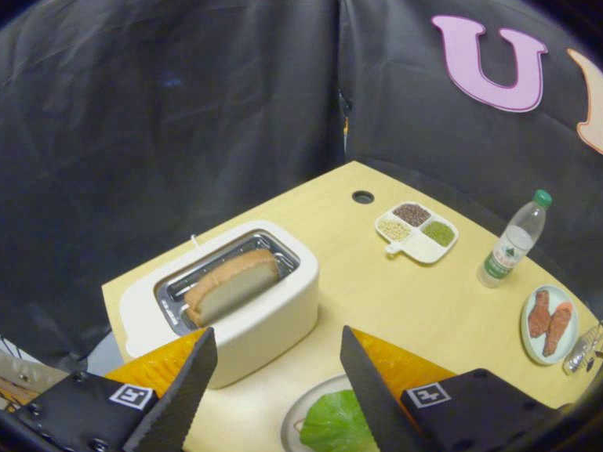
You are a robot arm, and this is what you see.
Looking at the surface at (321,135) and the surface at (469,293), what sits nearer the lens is the surface at (469,293).
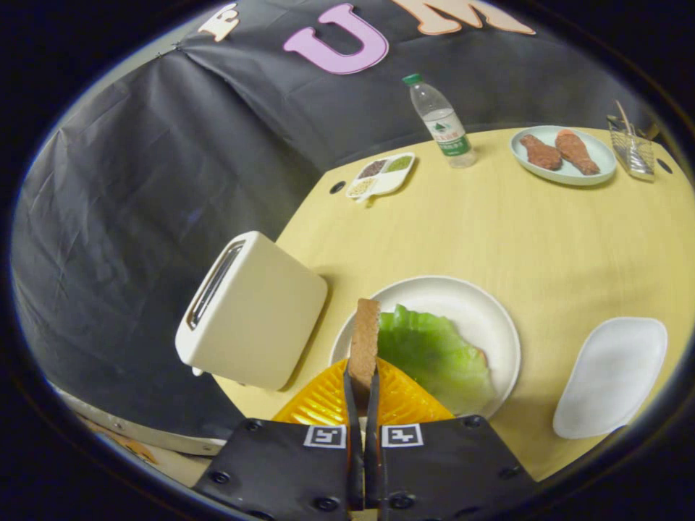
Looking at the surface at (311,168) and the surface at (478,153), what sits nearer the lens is the surface at (478,153).
